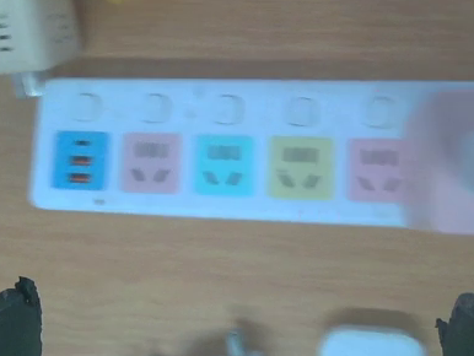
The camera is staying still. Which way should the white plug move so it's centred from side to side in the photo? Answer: right
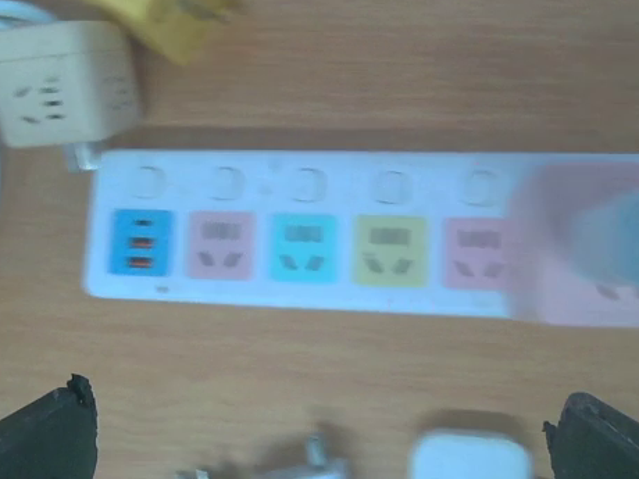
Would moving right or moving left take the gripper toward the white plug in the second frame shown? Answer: left
